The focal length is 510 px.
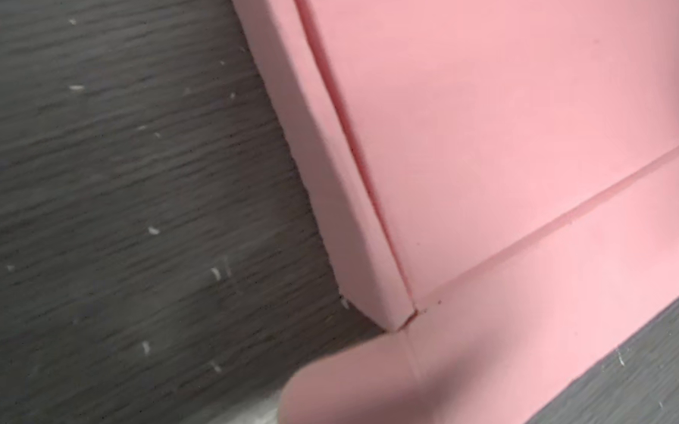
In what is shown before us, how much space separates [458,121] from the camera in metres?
0.11

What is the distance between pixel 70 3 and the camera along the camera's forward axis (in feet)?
0.43

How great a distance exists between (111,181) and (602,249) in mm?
122

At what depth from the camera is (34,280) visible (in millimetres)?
133

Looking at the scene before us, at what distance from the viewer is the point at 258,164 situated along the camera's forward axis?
143 millimetres

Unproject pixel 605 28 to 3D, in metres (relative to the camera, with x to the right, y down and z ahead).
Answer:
(0.072, -0.047, 0.123)

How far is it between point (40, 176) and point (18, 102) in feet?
0.05

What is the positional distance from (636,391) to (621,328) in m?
0.08

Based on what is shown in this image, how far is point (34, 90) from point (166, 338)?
0.06 m

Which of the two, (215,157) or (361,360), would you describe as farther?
(215,157)

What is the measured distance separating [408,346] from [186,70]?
0.272 feet

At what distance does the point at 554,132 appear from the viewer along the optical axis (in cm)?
12.0

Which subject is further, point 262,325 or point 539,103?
point 262,325

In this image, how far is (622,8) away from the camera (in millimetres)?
124

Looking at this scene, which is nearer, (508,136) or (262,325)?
(508,136)

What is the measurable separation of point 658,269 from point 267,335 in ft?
0.37

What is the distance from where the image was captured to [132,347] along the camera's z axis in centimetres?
13.8

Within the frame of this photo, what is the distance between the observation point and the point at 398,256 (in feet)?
0.36

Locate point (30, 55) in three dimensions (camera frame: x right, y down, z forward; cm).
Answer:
(-6.3, -3.2, 12.9)

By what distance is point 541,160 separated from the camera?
0.391 ft

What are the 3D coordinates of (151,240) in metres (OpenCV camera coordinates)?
(-0.042, 0.006, 0.138)
